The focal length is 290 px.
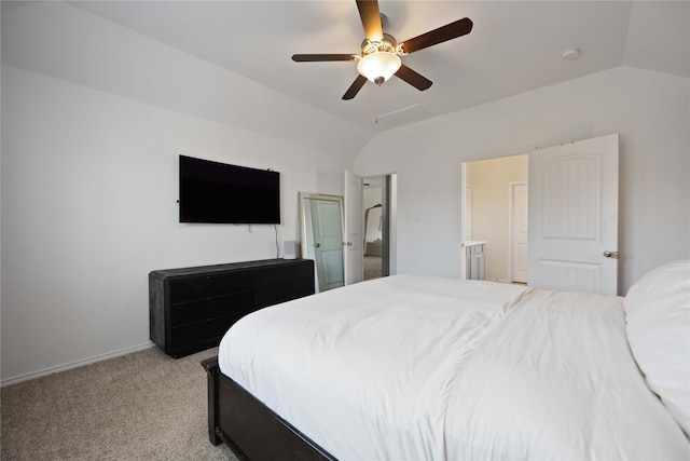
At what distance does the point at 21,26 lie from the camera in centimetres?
195

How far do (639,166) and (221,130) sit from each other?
4.34 m

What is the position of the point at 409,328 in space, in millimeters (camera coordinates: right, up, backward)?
(278, -425, -1235)

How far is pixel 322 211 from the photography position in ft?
14.9

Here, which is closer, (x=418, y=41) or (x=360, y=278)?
(x=418, y=41)

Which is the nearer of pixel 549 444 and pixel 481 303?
pixel 549 444

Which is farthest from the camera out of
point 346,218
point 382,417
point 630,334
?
point 346,218

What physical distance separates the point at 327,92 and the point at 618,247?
3395 mm

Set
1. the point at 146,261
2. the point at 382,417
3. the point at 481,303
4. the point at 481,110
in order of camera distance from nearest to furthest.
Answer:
1. the point at 382,417
2. the point at 481,303
3. the point at 146,261
4. the point at 481,110

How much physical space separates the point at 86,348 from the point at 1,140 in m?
1.72

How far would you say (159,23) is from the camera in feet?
6.89

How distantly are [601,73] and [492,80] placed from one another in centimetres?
103

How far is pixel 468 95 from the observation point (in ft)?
11.0

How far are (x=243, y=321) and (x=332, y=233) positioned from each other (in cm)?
325

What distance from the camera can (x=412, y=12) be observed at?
1.97 meters

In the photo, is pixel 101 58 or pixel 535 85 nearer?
pixel 101 58

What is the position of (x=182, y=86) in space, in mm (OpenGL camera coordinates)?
(-1573, 1390, -2766)

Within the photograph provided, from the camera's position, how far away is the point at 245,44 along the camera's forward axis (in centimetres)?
237

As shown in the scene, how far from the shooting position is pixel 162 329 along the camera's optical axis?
2.56m

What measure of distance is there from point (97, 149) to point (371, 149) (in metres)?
3.59

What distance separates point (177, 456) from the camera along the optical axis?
1461mm

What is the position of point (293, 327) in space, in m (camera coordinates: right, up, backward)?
(-0.22, -0.42, -1.25)

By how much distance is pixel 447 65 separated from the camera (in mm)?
2680
